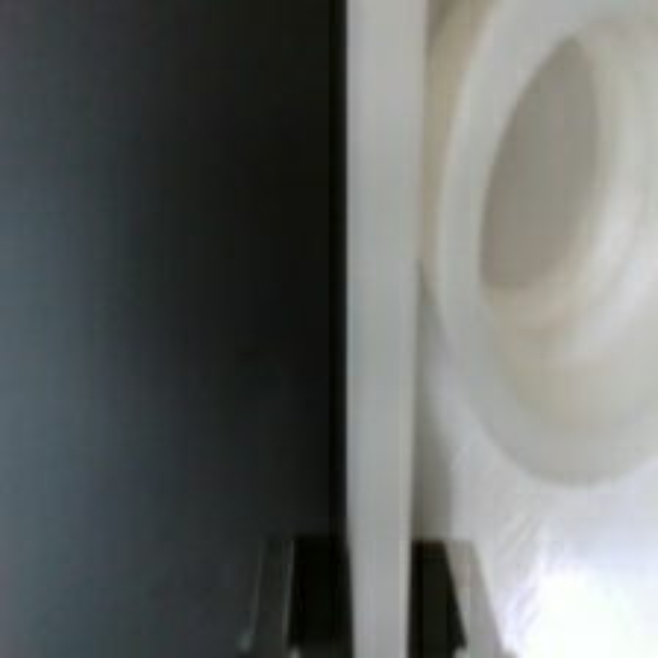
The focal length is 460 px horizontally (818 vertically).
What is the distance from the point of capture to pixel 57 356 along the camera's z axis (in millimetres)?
99

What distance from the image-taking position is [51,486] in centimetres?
10.5

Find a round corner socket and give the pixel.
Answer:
[559,207]

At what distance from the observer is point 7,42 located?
0.09m

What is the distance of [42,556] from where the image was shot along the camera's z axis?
10.8cm

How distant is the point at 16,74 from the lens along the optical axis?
88mm

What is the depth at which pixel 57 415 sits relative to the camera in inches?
4.00

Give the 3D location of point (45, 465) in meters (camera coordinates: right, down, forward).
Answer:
(-0.064, 0.018, 0.104)

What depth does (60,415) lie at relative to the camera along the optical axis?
0.333ft

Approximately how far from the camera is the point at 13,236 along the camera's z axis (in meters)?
0.09
